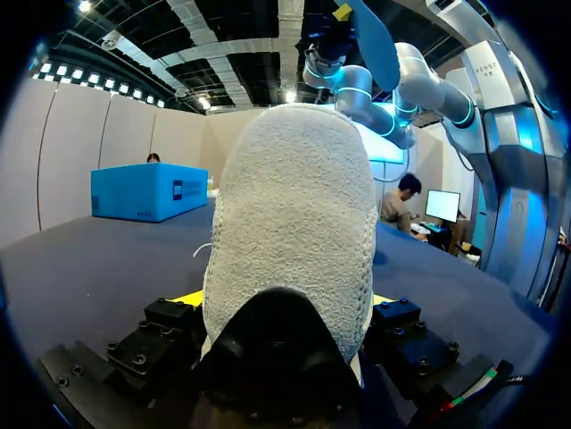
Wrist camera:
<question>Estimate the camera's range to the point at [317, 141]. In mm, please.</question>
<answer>Approximately 64 mm.</answer>
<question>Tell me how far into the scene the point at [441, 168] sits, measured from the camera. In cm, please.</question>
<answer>Approximately 213.4 cm.</answer>
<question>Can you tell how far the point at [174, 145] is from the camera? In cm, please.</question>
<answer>Approximately 215.9 cm.</answer>
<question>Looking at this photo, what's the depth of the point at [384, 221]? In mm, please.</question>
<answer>Approximately 1712 mm.</answer>
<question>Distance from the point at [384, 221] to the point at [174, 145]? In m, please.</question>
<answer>Approximately 2.771 m.</answer>
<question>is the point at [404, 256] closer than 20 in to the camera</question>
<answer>Yes.</answer>
